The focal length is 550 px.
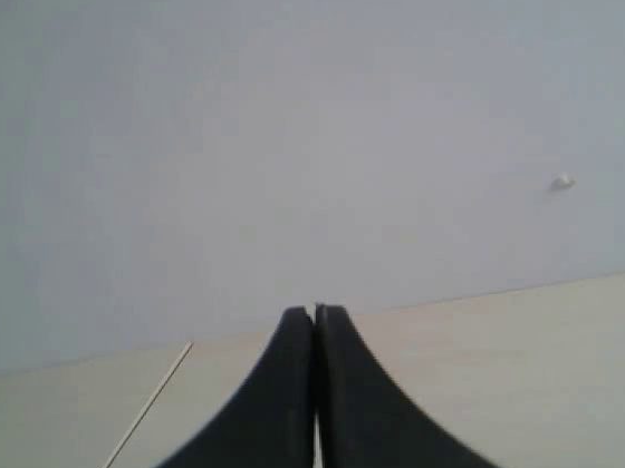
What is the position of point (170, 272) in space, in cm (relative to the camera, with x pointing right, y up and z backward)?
(-18.6, -5.0, -72.4)

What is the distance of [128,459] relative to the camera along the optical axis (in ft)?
1.870

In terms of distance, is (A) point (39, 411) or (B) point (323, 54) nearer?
(B) point (323, 54)

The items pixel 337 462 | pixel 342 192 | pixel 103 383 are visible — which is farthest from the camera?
pixel 103 383

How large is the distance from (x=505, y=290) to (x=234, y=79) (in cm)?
41.0

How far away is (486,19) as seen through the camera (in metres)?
0.551

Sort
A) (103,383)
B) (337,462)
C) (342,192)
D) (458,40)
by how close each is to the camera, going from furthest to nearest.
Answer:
(103,383) → (342,192) → (458,40) → (337,462)

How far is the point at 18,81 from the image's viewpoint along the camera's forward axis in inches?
24.85

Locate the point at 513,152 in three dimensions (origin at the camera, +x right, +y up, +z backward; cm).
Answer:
(22.3, 9.1, -60.8)

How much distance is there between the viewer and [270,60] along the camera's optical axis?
1.938 ft

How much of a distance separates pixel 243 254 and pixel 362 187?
0.176 m

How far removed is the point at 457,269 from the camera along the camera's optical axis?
67.8 centimetres

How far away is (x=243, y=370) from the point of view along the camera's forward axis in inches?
26.75

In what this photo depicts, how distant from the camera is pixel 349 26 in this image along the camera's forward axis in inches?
22.31

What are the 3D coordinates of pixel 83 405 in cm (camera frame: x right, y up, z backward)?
(-28.4, -21.1, -69.9)

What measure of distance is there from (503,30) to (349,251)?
0.302m

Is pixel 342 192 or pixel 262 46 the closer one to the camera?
pixel 262 46

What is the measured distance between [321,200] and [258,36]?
20.1cm

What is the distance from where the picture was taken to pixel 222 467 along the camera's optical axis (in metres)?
0.065

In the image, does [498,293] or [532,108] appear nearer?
[532,108]

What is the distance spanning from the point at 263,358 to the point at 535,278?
0.641 meters

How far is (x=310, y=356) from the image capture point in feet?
0.314

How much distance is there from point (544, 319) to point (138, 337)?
52.3 cm
